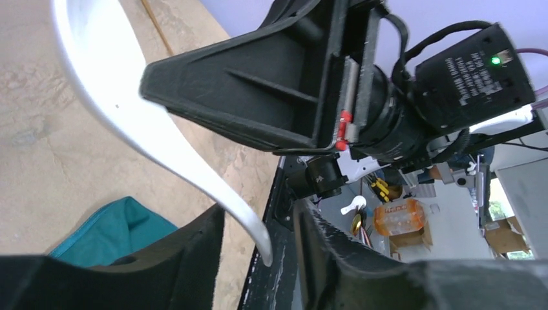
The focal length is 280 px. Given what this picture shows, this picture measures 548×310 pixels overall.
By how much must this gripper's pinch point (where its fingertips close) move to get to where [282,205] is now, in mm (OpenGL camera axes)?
(16, -77, -443)

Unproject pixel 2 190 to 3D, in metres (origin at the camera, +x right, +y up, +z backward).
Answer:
(-0.272, -0.032, -0.272)

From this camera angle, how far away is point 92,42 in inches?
3.09

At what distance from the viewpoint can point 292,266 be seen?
55.4cm

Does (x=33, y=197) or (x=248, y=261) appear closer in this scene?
(x=33, y=197)

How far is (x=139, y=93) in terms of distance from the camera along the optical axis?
0.319 feet

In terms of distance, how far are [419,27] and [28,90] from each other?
700 millimetres

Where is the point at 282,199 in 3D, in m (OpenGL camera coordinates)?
(0.010, -0.091, -0.601)

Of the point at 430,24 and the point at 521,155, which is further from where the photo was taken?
the point at 521,155

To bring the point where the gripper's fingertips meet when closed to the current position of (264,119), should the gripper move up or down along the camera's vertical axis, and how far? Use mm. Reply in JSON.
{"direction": "up", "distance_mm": 43}

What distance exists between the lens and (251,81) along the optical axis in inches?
4.99

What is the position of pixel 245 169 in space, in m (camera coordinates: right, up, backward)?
(-0.066, -0.024, -0.558)

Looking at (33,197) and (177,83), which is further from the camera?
(33,197)

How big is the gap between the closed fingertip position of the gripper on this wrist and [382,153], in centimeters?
11.7

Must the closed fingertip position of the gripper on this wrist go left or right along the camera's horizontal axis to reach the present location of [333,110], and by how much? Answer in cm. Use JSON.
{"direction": "right", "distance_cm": 3.5}

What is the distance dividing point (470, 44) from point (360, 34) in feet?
0.235

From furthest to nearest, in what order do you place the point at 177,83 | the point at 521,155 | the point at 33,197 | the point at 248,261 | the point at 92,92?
the point at 521,155
the point at 248,261
the point at 33,197
the point at 177,83
the point at 92,92

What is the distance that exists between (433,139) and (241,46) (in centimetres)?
18.9

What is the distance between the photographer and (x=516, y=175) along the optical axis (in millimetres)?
2582

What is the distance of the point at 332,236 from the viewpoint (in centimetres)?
9.6

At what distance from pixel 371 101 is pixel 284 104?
0.206ft

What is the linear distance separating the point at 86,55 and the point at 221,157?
1.468 feet

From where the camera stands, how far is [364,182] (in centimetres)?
100.1

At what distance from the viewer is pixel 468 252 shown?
2.298 meters

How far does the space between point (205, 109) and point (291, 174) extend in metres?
0.528

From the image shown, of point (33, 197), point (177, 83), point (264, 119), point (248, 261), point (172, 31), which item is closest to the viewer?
point (177, 83)

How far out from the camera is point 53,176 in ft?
1.005
